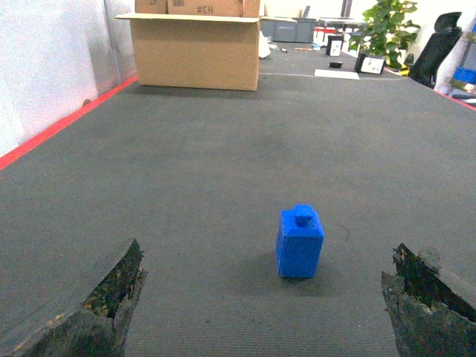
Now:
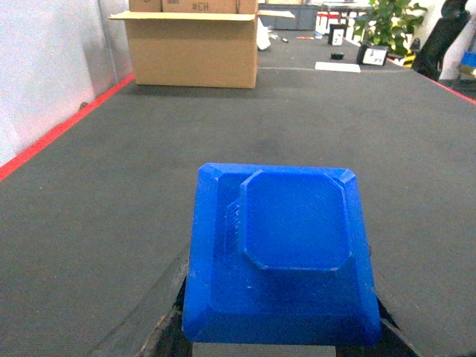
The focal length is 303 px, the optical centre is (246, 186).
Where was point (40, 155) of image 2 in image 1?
[44, 145]
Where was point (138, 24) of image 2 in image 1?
[143, 24]
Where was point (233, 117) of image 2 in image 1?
[236, 115]
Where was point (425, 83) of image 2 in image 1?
[422, 90]
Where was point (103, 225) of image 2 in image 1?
[109, 209]
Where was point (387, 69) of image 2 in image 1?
[384, 77]
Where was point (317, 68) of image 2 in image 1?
[316, 74]
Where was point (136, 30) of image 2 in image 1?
[141, 30]
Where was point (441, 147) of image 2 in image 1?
[442, 145]
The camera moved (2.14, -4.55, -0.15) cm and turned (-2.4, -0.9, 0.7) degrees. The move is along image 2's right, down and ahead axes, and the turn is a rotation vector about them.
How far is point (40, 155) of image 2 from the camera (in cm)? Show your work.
In image 1: (44, 145)
Lens distortion: small
Without the rotation = (44, 145) rotated by (2.4, 0.9, -0.7) degrees = (49, 135)
Disparity in y = 135 - 155 = -20 px
Pixels from centre = 135 - 186 = -51 px
Depth = (focal length × move down - pixels from centre × move ahead) / disparity = (303 × (-4.55) - (-51) × (-0.15)) / (-20) = (-1378.65 - 7.65) / (-20) = -1386.3 / (-20) = 69.3 cm
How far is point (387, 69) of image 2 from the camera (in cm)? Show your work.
In image 1: (384, 77)
Lens distortion: small
Without the rotation = (384, 77) rotated by (2.4, 0.9, -0.7) degrees = (391, 60)
Disparity in y = 60 - 69 = -9 px, too small to triangulate
Estimated depth ≈ 148.3 cm
